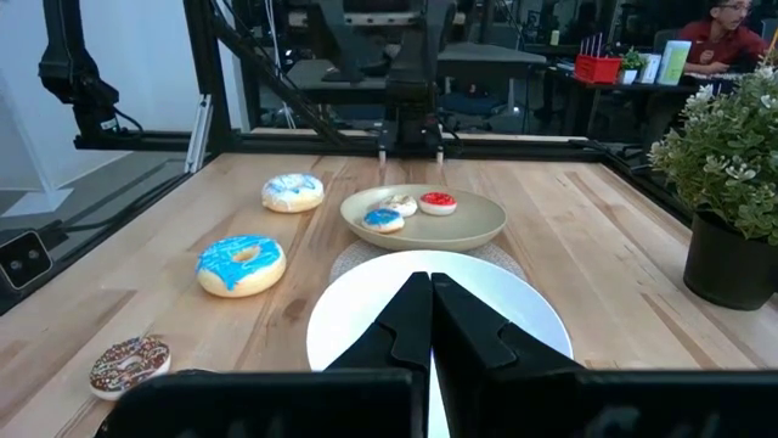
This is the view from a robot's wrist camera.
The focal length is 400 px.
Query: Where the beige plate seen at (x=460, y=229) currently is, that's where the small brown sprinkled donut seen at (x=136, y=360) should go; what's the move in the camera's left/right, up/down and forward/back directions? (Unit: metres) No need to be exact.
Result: 0.26 metres to the right, 0.09 metres up and 0.19 metres forward
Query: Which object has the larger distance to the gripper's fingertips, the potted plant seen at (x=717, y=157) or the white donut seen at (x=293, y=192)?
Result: The white donut
